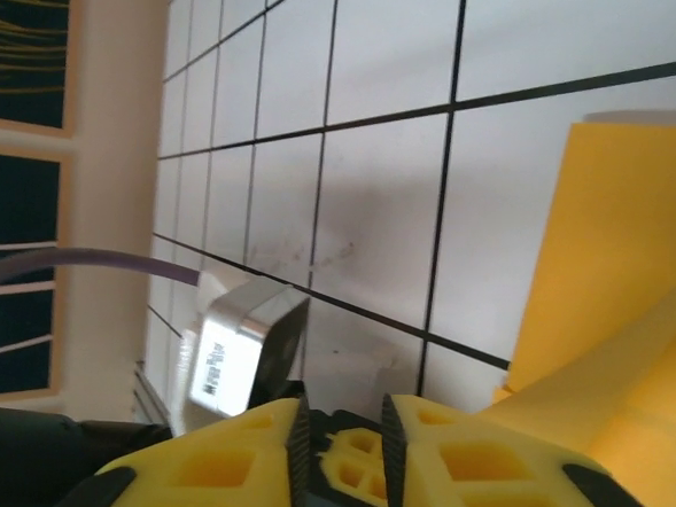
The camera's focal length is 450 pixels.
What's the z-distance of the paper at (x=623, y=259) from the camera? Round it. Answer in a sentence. The paper at (x=623, y=259) sits 14 cm from the camera.
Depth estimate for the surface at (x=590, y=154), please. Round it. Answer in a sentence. Along the camera's viewing axis, the surface at (x=590, y=154) is 15 cm out.
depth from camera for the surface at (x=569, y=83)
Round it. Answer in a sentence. From the viewpoint of this photo, the surface at (x=569, y=83) is 15 cm away.
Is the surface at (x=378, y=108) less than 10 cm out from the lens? No
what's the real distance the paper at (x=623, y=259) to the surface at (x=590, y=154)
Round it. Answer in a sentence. Measured in 3D, the distance from the paper at (x=623, y=259) to the surface at (x=590, y=154) is 4 cm.
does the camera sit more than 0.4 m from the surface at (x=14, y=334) Yes
